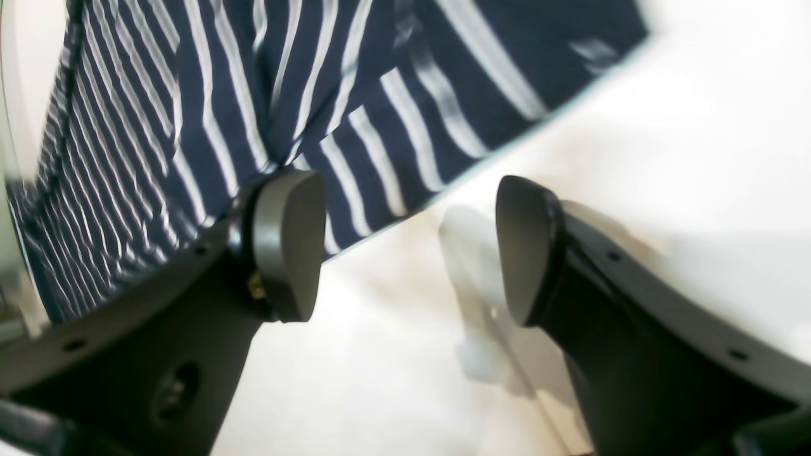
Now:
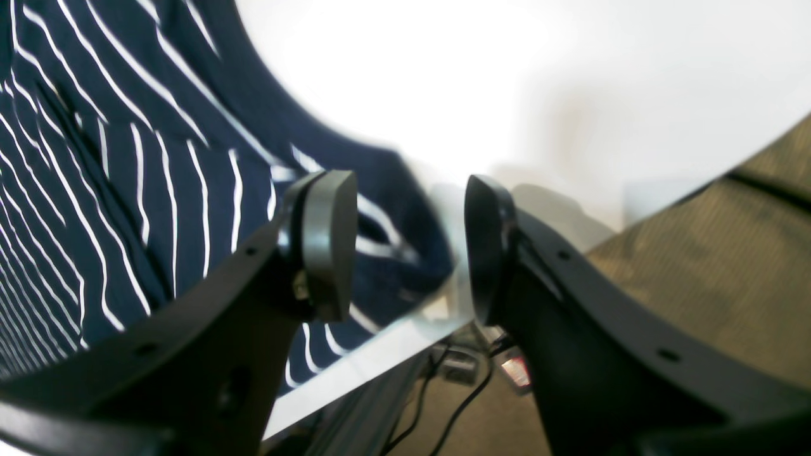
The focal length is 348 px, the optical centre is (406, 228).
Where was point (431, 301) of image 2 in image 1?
hidden
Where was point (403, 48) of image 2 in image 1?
[750, 80]
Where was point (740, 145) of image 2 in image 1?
out of view
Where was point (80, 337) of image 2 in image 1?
hidden
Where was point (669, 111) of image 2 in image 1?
out of view
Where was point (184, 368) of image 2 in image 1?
on the gripper
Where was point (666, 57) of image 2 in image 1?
out of view
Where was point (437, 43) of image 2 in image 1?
[807, 79]
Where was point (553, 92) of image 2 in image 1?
out of view
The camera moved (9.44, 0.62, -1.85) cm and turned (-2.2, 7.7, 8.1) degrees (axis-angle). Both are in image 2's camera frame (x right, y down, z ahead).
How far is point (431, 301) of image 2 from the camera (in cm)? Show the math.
In image 1: hidden, so can't triangulate
Depth by eye ≈ 17.4 cm
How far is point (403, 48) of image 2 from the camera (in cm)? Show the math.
In image 1: (750, 80)
Lens distortion: small
With the camera's turn undone = (750, 80) rotated by (2.2, -7.7, -8.1) degrees = (651, 41)
Shift in x = 651 - 403 = 248 px
Pixels from centre = 651 - 406 = 245 px
Depth = (focal length × move right - pixels from centre × move ahead) / shift = (348 × 9.44 - 245 × (-1.85)) / 248 = (3285.12 - (-453.25)) / 248 = 3738.37 / 248 = 15.1 cm
